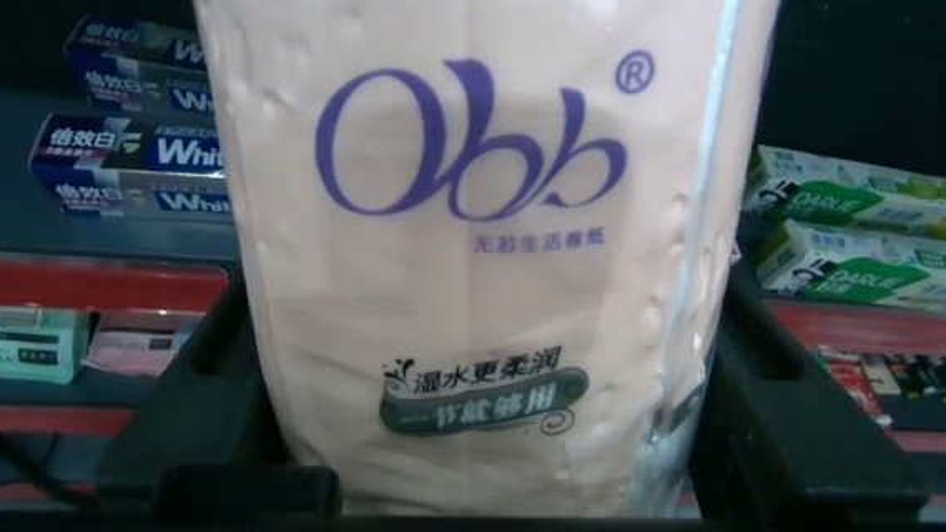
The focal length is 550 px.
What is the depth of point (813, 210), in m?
0.461
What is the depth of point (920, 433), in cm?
82.9
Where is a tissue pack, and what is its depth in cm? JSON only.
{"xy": [120, 165], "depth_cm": 34.8}
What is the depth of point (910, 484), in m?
0.065
